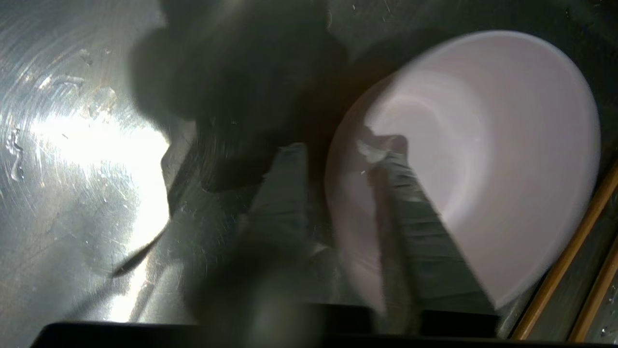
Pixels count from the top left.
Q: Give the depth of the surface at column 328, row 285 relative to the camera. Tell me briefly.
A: Estimated at 174 millimeters.
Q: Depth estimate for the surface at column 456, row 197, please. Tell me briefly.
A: It's roughly 181 millimeters from the lens.
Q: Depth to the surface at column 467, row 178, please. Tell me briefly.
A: About 180 millimeters from the camera.
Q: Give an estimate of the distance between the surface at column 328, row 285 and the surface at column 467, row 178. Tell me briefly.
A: About 101 millimeters apart.
